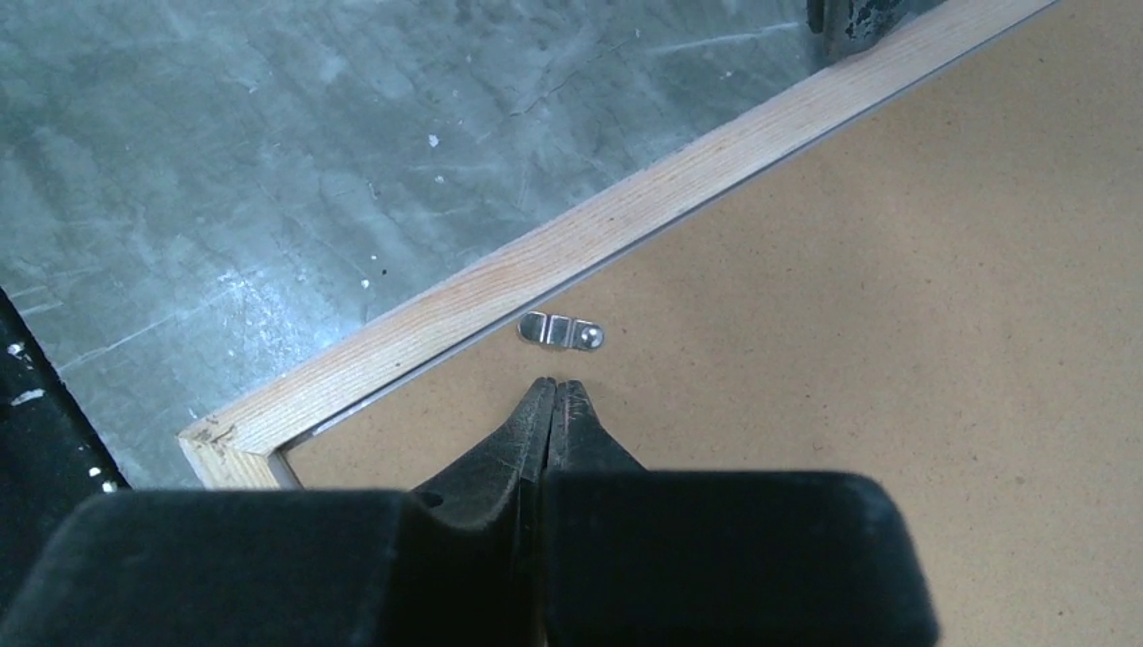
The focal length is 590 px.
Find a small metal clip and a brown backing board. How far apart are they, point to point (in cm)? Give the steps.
Small metal clip: at (561, 330), depth ≈ 15.4 cm
Brown backing board: at (875, 324), depth ≈ 16.5 cm
Offset across the image ≈ 8.9 cm
Depth offset = 16.5 − 15.4 = 1.1 cm
Distance = √(offset across the image² + depth offset²) = √(8.9² + 1.1²) = 9.0 cm
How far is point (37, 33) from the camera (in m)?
0.155
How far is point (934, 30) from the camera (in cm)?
16.6
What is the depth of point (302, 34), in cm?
16.2
